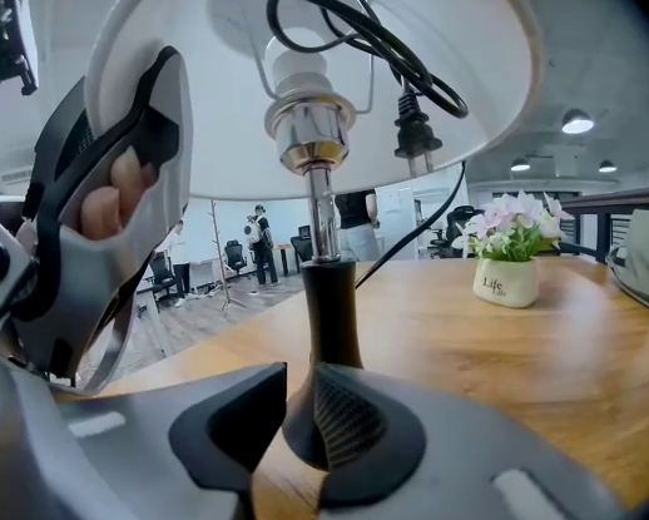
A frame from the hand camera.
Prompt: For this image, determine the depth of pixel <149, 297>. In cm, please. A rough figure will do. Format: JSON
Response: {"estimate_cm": 91}

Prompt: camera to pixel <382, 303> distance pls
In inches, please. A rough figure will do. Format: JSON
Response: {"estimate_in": 15}

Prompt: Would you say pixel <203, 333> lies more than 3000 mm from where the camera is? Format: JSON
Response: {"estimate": false}

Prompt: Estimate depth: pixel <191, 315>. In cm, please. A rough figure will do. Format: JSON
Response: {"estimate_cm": 237}

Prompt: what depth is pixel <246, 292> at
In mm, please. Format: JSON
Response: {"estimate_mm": 3390}

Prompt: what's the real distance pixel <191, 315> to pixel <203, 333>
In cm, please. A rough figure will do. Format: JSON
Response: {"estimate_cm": 88}

